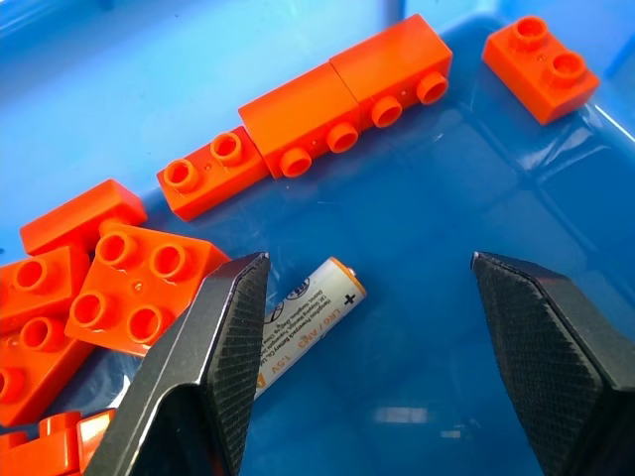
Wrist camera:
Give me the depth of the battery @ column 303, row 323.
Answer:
Approx. 102 millimeters.
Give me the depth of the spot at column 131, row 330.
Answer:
Approx. 96 millimeters.
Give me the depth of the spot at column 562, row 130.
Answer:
Approx. 115 millimeters.
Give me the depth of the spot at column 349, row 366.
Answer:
Approx. 105 millimeters.
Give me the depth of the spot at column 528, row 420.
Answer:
Approx. 76 millimeters.
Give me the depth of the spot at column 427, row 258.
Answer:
Approx. 111 millimeters.
